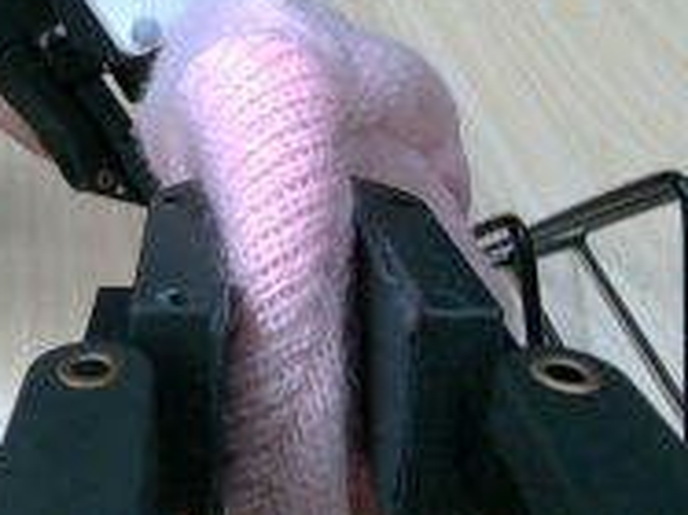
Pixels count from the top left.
Distance between point [380, 410] and the pink knit cloth near [307, 200] please
Answer in a sentence. The real-world distance between point [380, 410] and the pink knit cloth near [307, 200] is approximately 2 centimeters.
Range to the pink knit cloth near [307, 200]? Answer in a sentence. From where the picture was taken, the pink knit cloth near [307, 200] is about 9 centimeters away.
Is point [380, 263] less than 4 centimeters out from the lens? no
Which has more distance from the camera: point [134, 182] or point [196, 68]? Answer in a sentence. Depth comparison of point [196, 68] and point [134, 182]: the farther is point [134, 182].
In this picture, how far from the camera is point [380, 410]? Answer in a sentence. Relative to the camera, point [380, 410] sits at a depth of 9 centimeters.
Distance of point [149, 380] from the lens? Tell me briefly. The depth of point [149, 380] is 7 centimeters.
